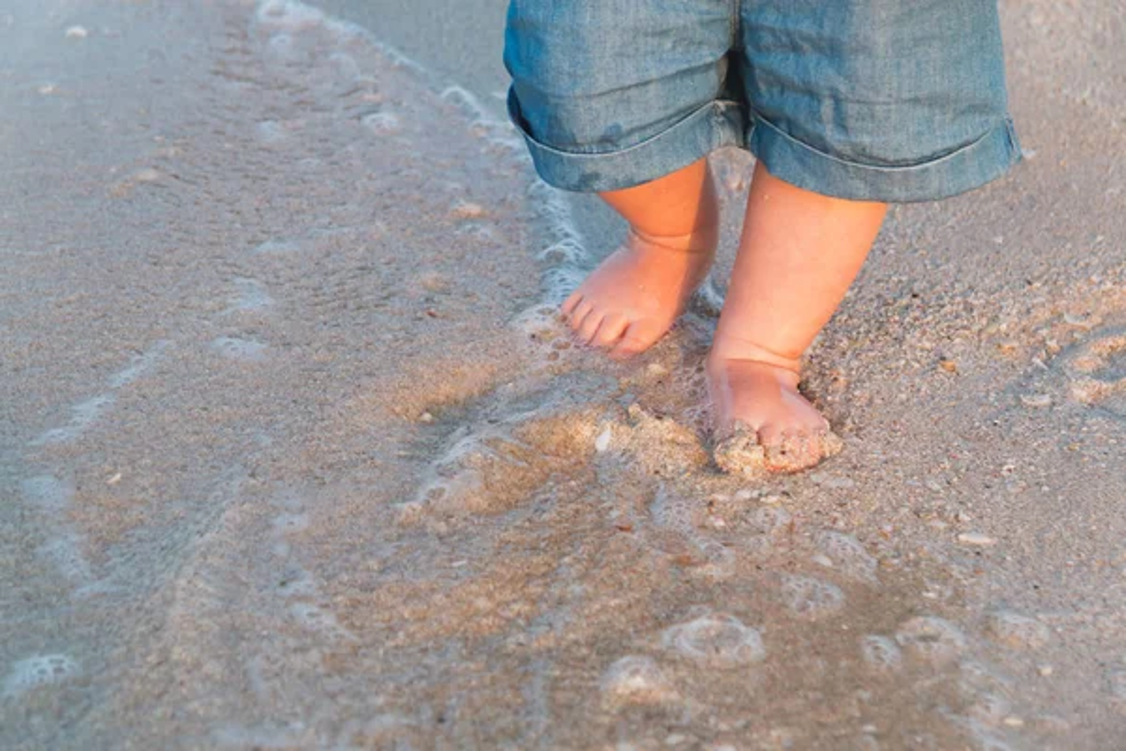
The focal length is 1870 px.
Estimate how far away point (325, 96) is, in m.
1.332
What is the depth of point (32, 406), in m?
0.925
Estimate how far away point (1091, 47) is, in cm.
129.0
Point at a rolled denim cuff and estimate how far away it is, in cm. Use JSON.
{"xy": [881, 177], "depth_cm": 89.7}
